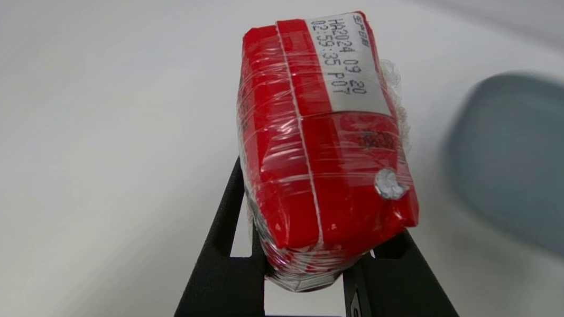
How far away from the viewer does the grey plate seen at (524, 169) sit? No need to be exact. -> approximately 251 millimetres
Measure the surface at (220, 90) to the grey plate seen at (524, 169), straight line. No need to be exact. -> approximately 247 millimetres
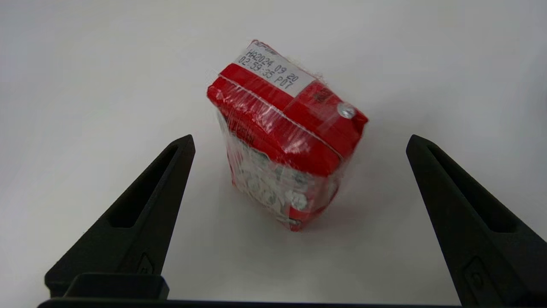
How far away from the viewer does the surface at (202, 198) sit? No need to be exact. -> approximately 174 millimetres
Measure the surface at (95, 92) to the surface at (202, 198), straight line. No need to be exact. -> approximately 124 millimetres
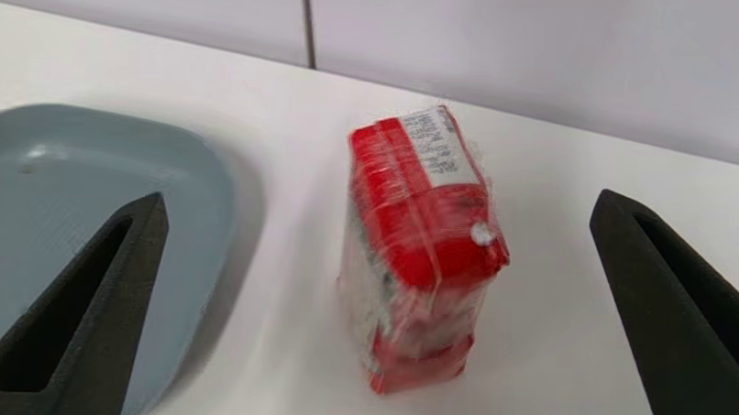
How far away from the viewer does the surface at (444, 256) sit? No need to be exact. -> approximately 141 millimetres
Measure the milk seen at (422, 243) to the surface at (444, 256), straight line. No need to be exact. -> approximately 6 millimetres
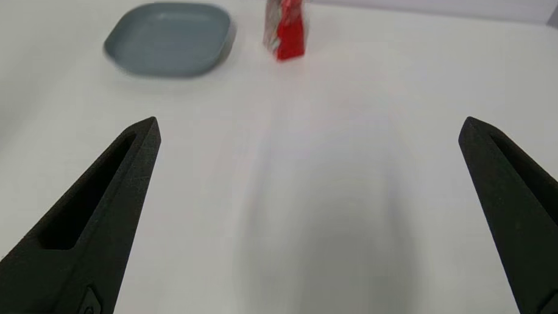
How far away from the viewer does the surface at (239, 77) sit? No need to be exact. -> approximately 429 millimetres
Measure the plate seen at (167, 38) to the milk carton seen at (283, 13), straight line. No need to be exact. -> approximately 163 millimetres
